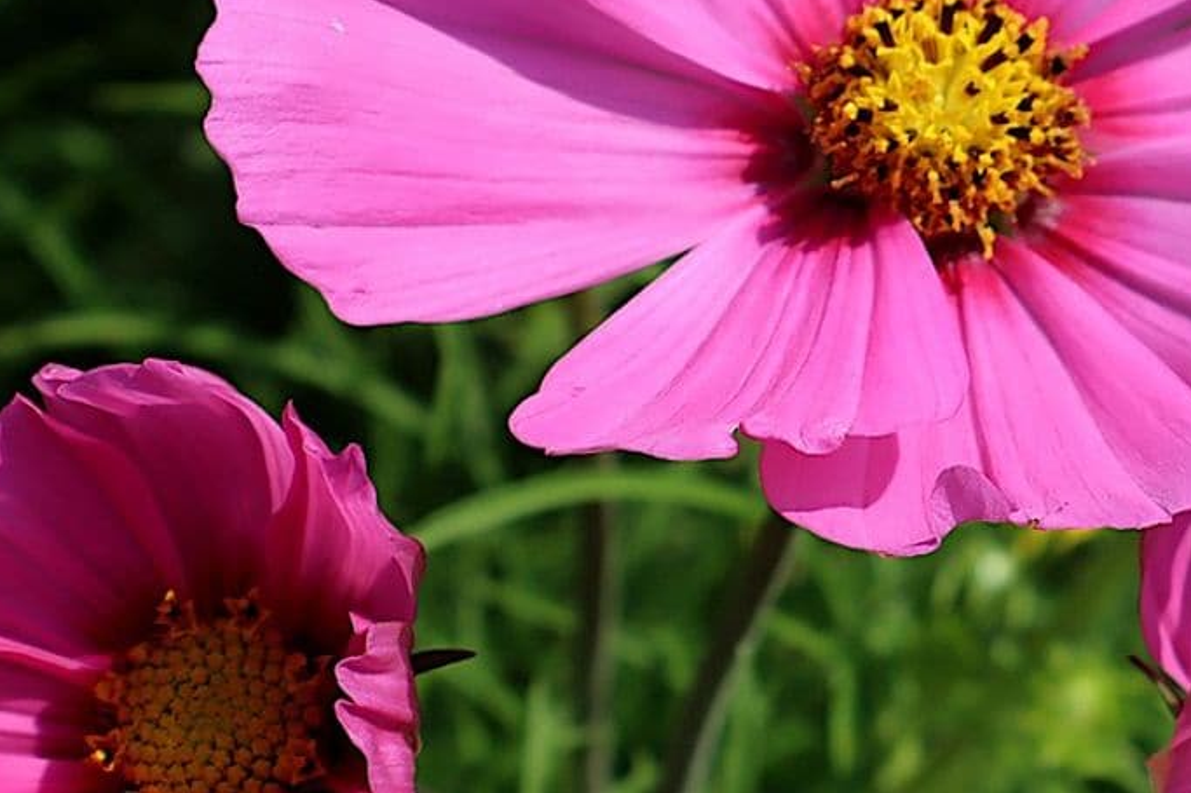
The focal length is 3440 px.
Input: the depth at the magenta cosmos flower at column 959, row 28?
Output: 18.9cm
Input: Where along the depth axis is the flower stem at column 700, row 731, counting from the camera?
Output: 19.9cm
